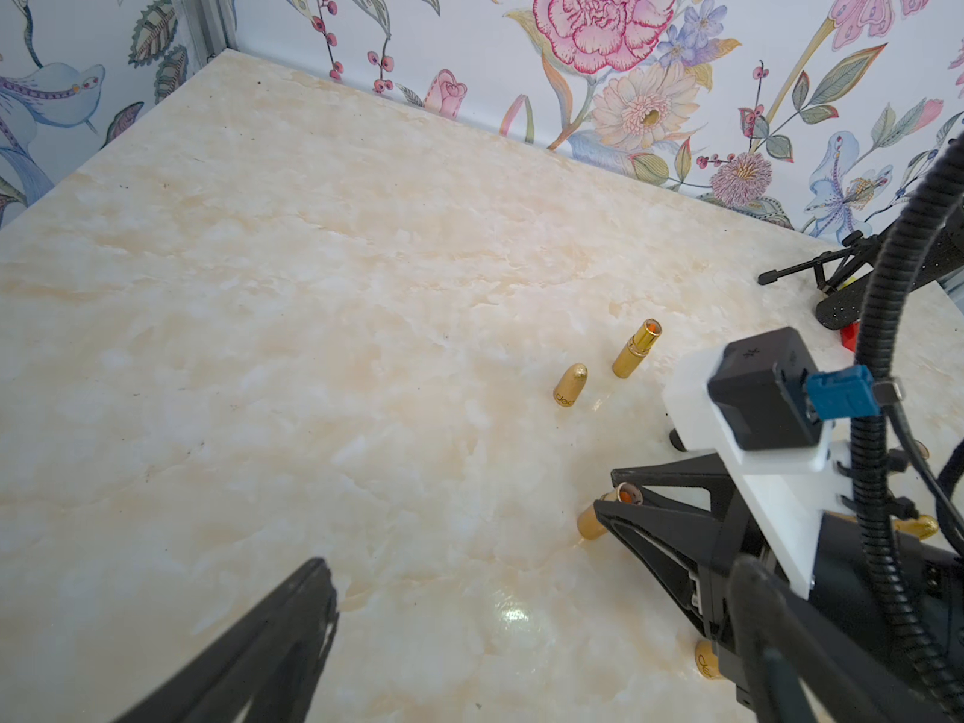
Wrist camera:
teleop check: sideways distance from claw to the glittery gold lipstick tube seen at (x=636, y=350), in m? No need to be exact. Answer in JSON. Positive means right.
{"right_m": 0.09}

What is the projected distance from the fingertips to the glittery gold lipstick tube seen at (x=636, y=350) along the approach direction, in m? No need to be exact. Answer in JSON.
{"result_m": 0.24}

